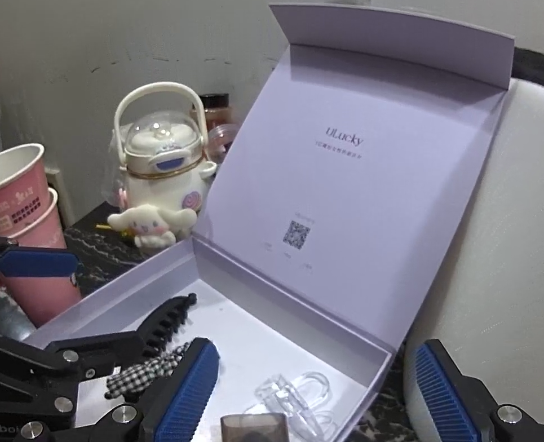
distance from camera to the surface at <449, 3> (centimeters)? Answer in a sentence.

The surface at <449, 3> sits 33.8 centimeters from the camera.

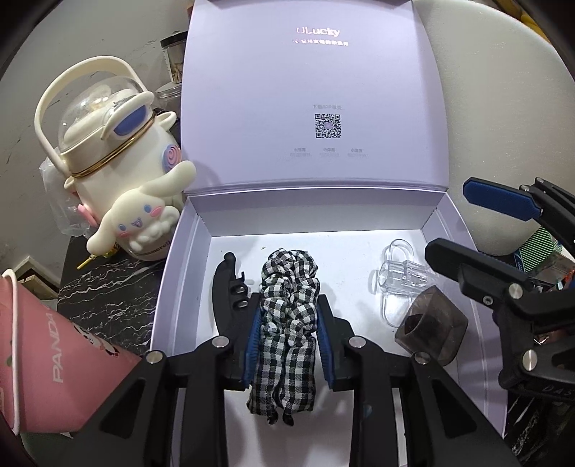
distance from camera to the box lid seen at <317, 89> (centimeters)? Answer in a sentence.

The box lid seen at <317, 89> sits 13.2 centimeters from the camera.

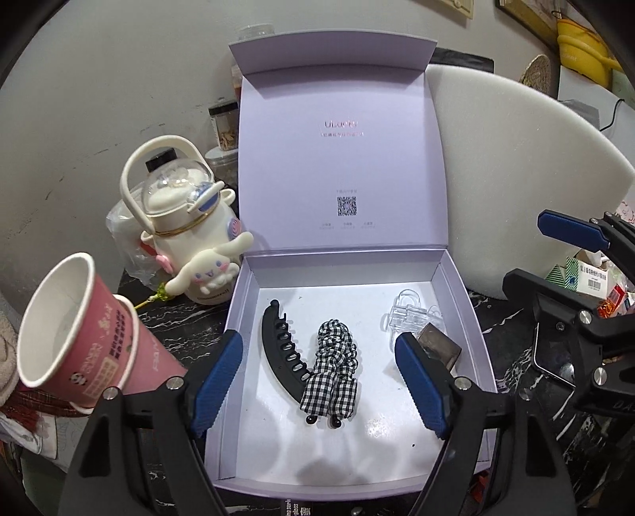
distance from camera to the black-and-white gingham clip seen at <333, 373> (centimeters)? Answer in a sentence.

The black-and-white gingham clip seen at <333, 373> sits 18.8 centimeters from the camera.

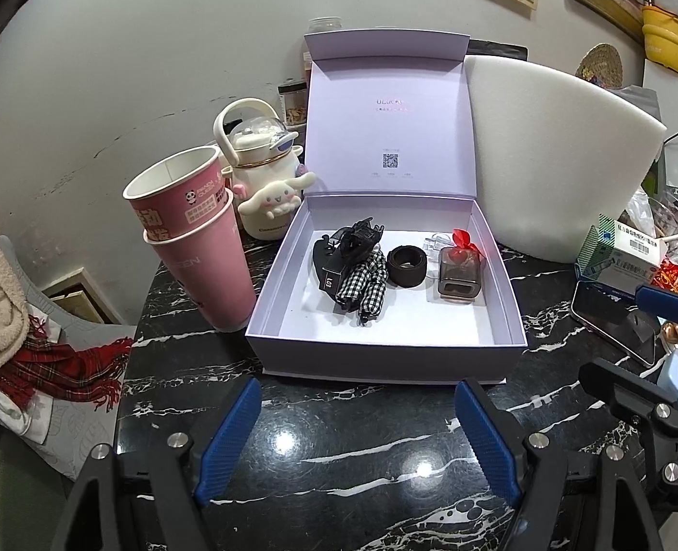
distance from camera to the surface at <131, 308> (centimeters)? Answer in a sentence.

The surface at <131, 308> sits 77.3 centimeters from the camera.

